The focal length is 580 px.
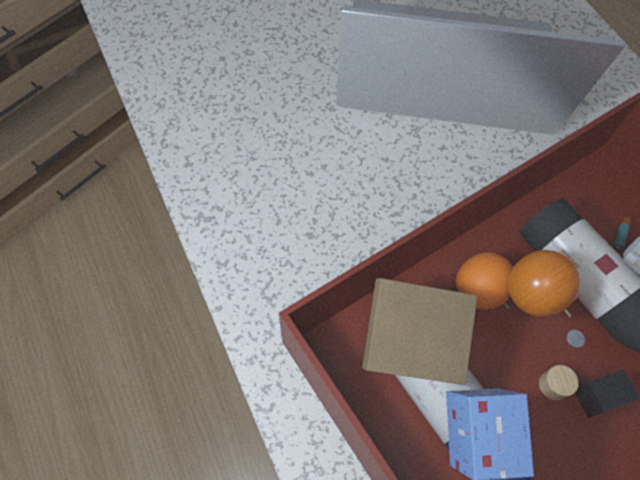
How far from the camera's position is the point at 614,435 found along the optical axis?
28.06 inches

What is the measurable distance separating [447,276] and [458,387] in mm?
187

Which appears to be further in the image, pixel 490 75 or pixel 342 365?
pixel 490 75

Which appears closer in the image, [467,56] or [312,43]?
[467,56]

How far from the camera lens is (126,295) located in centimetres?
157.2

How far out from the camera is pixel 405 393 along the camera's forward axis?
0.73 m

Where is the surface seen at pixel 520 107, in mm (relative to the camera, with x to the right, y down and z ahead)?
(299, -198, 858)

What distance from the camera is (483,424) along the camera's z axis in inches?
22.22

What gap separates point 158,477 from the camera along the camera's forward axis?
53.99 inches

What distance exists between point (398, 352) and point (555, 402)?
0.812 ft

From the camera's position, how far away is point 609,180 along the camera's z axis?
87.9 centimetres

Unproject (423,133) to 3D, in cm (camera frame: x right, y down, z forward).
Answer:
(16.4, -16.9, 91.3)

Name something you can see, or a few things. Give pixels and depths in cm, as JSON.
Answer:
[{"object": "box", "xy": [420, 332], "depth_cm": 63.8}, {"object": "battery", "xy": [622, 233], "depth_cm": 82.3}]

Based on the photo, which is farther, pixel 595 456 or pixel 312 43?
pixel 312 43

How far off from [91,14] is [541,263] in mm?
854

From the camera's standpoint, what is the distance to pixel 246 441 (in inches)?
55.59

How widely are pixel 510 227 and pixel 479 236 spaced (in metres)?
0.05

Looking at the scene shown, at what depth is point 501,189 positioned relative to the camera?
2.490 feet
